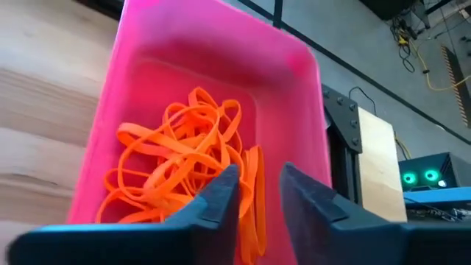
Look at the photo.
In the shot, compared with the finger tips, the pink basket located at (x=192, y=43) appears higher.
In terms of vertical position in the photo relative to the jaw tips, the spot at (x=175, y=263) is further down.
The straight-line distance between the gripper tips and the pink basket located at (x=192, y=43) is 105 millimetres.
